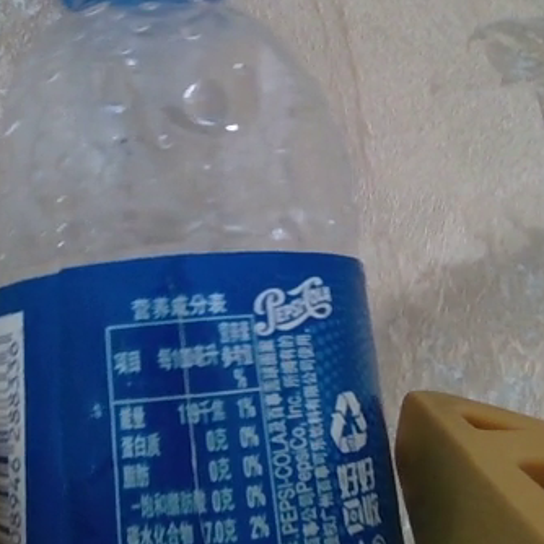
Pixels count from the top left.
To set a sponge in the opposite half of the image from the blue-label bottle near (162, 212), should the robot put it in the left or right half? right
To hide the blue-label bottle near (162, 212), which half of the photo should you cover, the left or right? left
